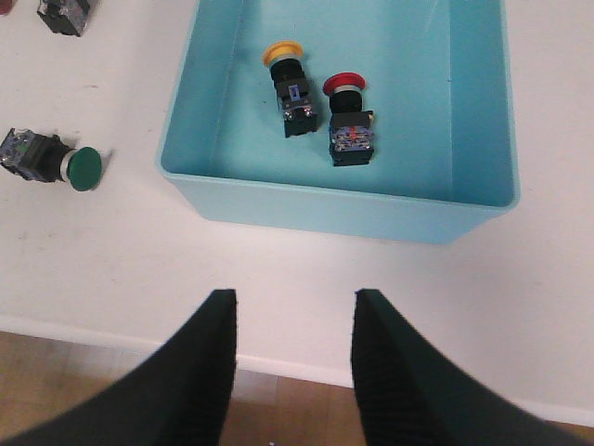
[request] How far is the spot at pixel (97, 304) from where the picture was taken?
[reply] 36 cm
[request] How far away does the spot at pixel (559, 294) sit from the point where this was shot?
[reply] 37 cm
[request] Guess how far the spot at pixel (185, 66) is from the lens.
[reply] 33 cm
